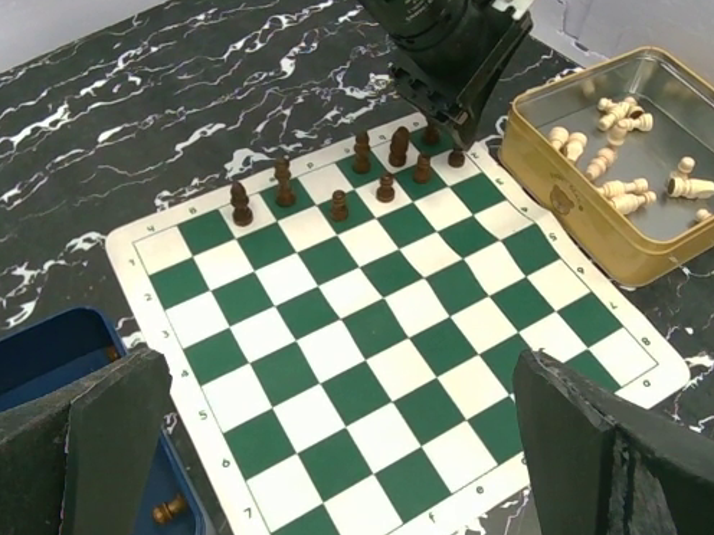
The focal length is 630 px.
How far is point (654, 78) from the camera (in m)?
0.594
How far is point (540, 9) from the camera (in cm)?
67.9
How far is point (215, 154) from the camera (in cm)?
56.2
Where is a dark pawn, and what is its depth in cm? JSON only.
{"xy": [387, 179], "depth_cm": 52.0}
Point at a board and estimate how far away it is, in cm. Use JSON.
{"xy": [340, 332], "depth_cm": 46.2}
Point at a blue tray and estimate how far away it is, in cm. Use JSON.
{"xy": [48, 355], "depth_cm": 42.2}
